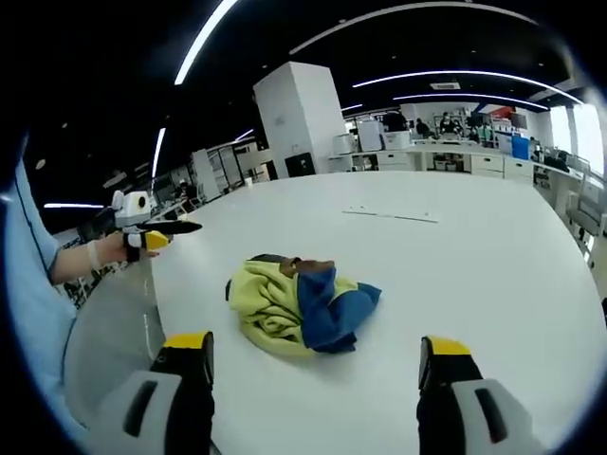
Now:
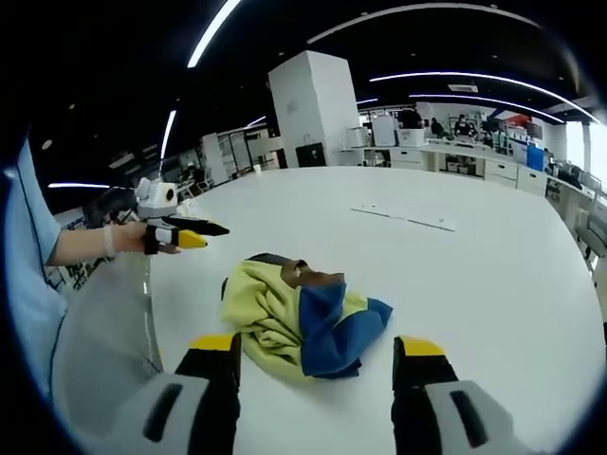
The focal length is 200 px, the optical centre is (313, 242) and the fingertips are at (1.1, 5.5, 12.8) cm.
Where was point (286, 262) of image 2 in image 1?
[284, 260]
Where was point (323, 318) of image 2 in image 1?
[318, 297]
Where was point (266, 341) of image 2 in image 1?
[271, 325]
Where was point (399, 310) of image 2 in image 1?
[388, 292]
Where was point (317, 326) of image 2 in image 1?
[314, 305]
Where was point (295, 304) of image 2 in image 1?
[294, 289]
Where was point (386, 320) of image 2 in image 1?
[376, 300]
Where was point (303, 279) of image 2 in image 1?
[299, 268]
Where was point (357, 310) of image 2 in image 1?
[348, 290]
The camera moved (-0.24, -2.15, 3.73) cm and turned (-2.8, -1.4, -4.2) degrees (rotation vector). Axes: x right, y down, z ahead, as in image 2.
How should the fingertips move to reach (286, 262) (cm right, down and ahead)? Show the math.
Match in image 1: (284, 260)
Lens distortion: small
Corrected for the turn = (284, 260) rotated by (2.8, 1.4, 4.2) degrees = (288, 248)
Shift in y = 248 - 262 = -14 px
Pixels from centre = 248 - 242 = 6 px
Depth = (focal length * move down - pixels from centre * move ahead) / shift = (200 * (-2.15) - 6 * 3.73) / (-14) = (-430 - 22.38) / (-14) = -452.38 / (-14) = 32.3 cm
Right of the camera = (x - centre x) * depth / focal length = (286 - 313) * 32.3 / 200 = -4.4 cm
Down from the camera = (y - centre y) * depth / focal length = (262 - 242) * 32.3 / 200 = 3.2 cm
From the fingertips = (right, down, depth) - fingertips = (-4.4, 3.2, 32.3) - (1.1, 5.5, 12.8) = (-5.5, -2.3, 19.5) cm
Is that point where the fingertips would close? no
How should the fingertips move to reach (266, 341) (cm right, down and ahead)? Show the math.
Match in image 1: (271, 325)
Lens distortion: too large to triangulate
Depth by eye: about 20.3 cm
Right of the camera: about -5.3 cm
Down from the camera: about 11.3 cm
From the fingertips = (right, down, depth) - fingertips = (-5.3, 11.3, 20.3) - (1.1, 5.5, 12.8) = (-6.4, 5.8, 7.5) cm
Is that point where the fingertips would close? no
